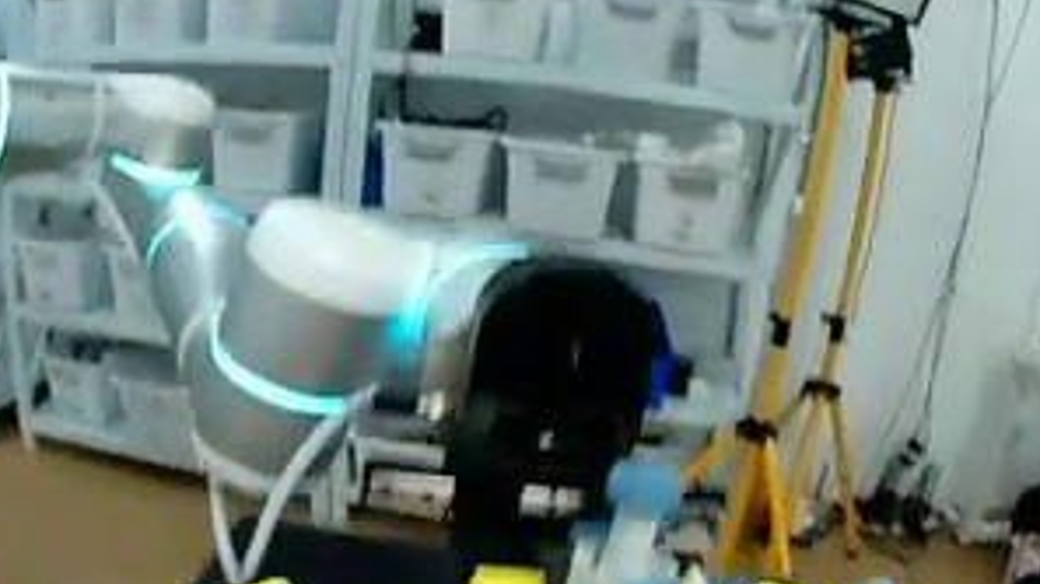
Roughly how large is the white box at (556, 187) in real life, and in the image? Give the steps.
Real span: about 24.3 cm
Endpoints: (510, 181), (611, 196)
Span in the image = sqrt((611 - 510)^2 + (196 - 181)^2) = 102 px
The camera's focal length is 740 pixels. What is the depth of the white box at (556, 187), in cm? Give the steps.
Depth = focal length * real span / span in the image = 740 * 24.3 / 102 = 176.3 cm
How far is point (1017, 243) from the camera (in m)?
2.29
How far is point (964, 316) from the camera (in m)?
2.38
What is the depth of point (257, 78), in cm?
220.6
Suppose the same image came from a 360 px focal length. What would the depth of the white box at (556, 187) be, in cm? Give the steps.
Depth = focal length * real span / span in the image = 360 * 24.3 / 102 = 85.8 cm
